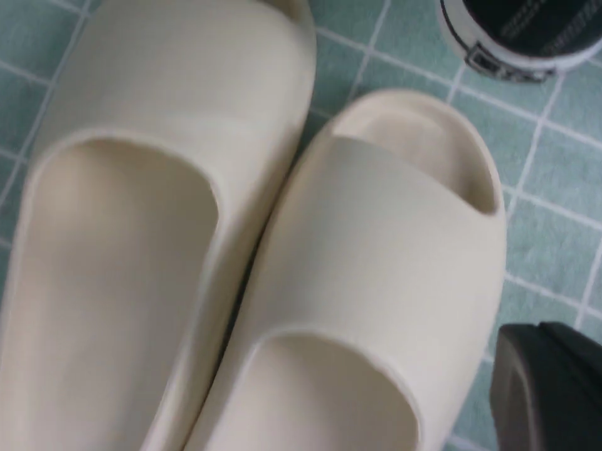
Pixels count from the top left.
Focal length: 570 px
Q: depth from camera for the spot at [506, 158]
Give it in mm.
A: 290
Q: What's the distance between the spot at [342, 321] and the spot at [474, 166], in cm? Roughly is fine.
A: 12
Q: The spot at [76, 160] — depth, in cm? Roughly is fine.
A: 26
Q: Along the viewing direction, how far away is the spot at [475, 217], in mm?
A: 243
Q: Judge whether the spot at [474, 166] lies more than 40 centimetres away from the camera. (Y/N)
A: N
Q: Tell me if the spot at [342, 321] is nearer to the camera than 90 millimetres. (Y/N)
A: N
